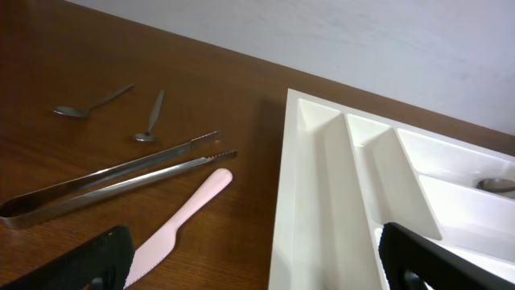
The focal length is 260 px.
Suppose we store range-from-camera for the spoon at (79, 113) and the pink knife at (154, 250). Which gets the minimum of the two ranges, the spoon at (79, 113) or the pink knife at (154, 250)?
The pink knife.
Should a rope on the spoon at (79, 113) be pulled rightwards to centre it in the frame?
Yes.
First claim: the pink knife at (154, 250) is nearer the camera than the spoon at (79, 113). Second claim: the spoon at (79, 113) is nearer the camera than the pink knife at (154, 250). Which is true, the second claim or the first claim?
The first claim.
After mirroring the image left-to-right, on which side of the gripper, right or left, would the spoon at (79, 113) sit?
Right.
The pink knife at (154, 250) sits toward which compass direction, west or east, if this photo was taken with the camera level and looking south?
East.
